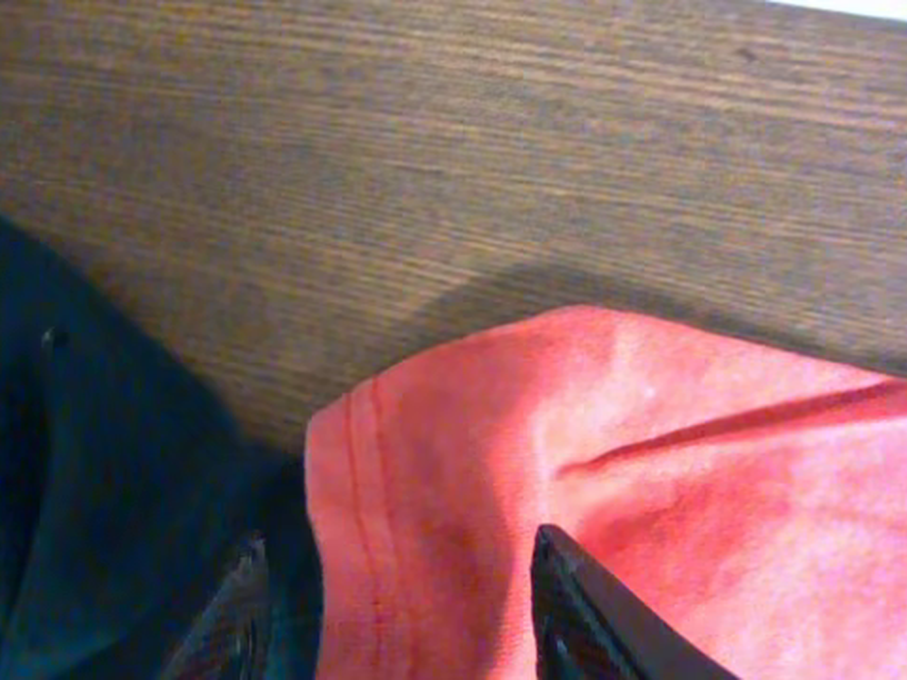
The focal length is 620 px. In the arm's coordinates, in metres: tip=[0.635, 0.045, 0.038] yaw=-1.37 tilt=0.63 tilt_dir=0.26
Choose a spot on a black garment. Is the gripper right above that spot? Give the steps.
Black garment: pixel (34, 482)
Where the gripper would land: (403, 537)
Gap right in the picture: about -0.066 m
Gap up in the picture: about 0.009 m
Picture right, in the arm's axes = (cos(yaw), sin(yaw)) = (cos(-1.37), sin(-1.37)) = (0.199, -0.980)
Picture up, in the arm's axes = (-sin(yaw), cos(yaw)) = (0.980, 0.199)
Move = gap right * picture right + gap up * picture up = -0.066 * (0.199, -0.980) + 0.009 * (0.980, 0.199) = (-0.004, 0.066) m
Goal = tip + move = (0.635, 0.045) + (-0.004, 0.066) = (0.631, 0.111) m
Length of the move = sqrt((-0.004)^2 + 0.066^2) = 0.066 m
Lined up (within 0.02 m)? 0.066 >= 0.02, so no
